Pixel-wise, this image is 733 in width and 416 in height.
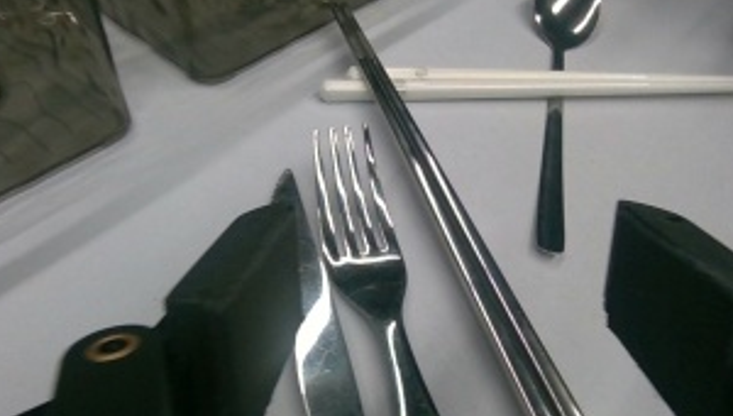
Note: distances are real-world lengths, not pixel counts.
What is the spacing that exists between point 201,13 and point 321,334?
0.124m

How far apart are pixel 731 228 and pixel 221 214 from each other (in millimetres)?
192

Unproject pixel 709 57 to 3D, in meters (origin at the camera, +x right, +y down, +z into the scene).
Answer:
(0.186, -0.082, 0.272)

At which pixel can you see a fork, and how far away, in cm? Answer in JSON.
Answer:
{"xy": [362, 241], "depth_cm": 17.4}

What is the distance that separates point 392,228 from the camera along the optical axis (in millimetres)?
179

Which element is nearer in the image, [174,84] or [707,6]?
[174,84]

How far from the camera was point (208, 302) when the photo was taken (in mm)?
69

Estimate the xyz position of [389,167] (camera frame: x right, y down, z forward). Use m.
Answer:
(0.009, -0.015, 0.201)

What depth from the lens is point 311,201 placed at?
187 millimetres

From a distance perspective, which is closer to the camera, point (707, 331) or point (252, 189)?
point (707, 331)

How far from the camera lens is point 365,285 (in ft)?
0.537

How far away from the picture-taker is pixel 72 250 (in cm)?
16.7

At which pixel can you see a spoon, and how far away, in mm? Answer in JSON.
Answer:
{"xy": [555, 67], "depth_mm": 249}

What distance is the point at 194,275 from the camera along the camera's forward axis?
3.00 inches

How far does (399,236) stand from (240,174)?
0.060 metres

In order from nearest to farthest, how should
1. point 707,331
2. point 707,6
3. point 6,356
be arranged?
point 707,331 < point 6,356 < point 707,6

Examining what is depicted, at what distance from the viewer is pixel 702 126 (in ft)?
0.771

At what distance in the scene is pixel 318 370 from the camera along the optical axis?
0.144 m

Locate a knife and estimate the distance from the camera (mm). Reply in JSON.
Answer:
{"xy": [311, 338], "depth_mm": 150}

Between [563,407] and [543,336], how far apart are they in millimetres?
23
